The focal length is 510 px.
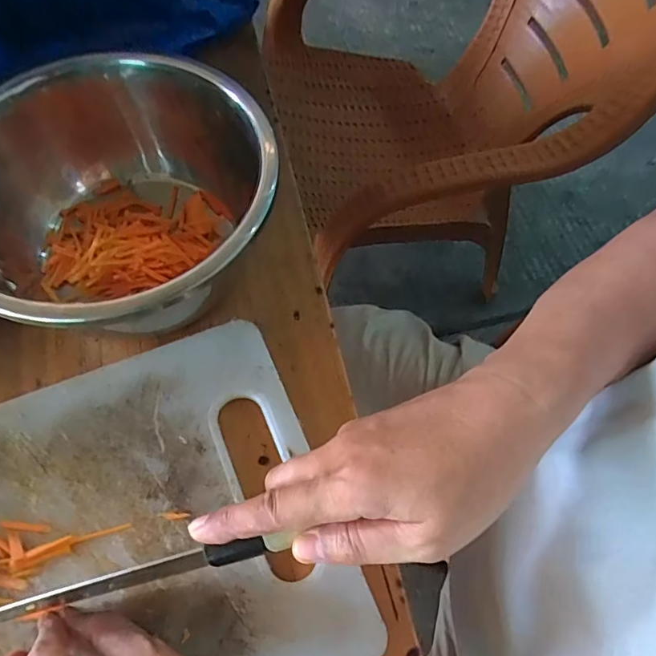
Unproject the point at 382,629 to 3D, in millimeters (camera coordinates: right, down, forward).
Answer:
(33, 184, 290)

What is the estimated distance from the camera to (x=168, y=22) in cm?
53.1

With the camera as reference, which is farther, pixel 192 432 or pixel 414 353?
pixel 414 353

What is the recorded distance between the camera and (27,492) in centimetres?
32.5

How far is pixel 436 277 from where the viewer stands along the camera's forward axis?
3.775 ft

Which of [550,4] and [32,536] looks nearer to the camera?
[32,536]

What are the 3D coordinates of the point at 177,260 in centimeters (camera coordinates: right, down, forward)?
(-12.2, -5.2, 41.5)

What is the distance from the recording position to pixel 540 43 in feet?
3.068

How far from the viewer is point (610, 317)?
293 millimetres

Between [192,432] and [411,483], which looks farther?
[192,432]

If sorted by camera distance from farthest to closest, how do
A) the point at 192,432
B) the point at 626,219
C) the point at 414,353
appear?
the point at 626,219, the point at 414,353, the point at 192,432

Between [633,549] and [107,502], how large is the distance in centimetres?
32.0

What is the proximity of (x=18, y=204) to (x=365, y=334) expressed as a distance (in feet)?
1.242

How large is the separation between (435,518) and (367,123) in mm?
946

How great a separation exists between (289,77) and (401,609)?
0.972 metres

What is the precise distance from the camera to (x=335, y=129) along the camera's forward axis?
39.73 inches

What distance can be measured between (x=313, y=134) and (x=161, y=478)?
2.589 ft

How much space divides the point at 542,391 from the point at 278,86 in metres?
0.925

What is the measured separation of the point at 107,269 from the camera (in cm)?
40.1

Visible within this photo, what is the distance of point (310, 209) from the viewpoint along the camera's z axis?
2.760 ft

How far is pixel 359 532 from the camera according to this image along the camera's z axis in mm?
225

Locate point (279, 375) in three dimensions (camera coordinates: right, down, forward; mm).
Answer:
(-36, 38, 373)

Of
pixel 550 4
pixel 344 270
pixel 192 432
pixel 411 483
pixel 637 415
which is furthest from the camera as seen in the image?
pixel 344 270
